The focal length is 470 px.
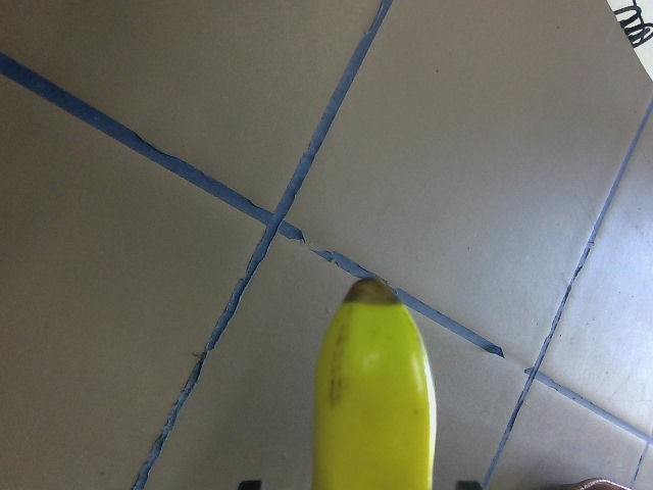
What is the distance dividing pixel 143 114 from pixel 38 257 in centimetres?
10.5

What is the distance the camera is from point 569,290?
1.907 feet

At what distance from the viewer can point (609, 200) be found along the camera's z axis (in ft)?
1.952

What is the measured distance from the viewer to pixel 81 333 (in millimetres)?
295

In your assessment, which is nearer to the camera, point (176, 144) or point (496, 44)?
point (176, 144)

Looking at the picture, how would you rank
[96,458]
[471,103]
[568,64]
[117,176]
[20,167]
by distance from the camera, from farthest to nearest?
[568,64]
[471,103]
[96,458]
[117,176]
[20,167]

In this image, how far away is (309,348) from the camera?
39.0cm

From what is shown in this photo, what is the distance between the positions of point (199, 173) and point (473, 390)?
37.3 centimetres

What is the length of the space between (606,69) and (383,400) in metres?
0.574

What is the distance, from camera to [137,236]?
0.303m

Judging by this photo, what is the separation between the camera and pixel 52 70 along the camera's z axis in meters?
0.265

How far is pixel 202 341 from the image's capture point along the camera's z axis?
33.8 cm

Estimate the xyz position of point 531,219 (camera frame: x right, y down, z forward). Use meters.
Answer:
(0.222, -0.030, 0.517)

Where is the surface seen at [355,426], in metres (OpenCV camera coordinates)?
(0.008, 0.048, 0.128)

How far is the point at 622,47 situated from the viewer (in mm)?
557

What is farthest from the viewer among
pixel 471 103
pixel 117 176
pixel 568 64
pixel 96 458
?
pixel 568 64

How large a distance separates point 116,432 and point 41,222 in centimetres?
14.7

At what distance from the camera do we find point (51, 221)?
0.907 ft

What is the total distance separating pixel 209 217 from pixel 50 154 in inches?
3.97

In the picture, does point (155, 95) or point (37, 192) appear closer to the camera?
point (37, 192)

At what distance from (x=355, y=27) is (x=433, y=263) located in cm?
21.8

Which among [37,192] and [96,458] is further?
[96,458]

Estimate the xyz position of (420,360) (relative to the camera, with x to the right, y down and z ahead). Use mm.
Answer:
(27, 32, 136)
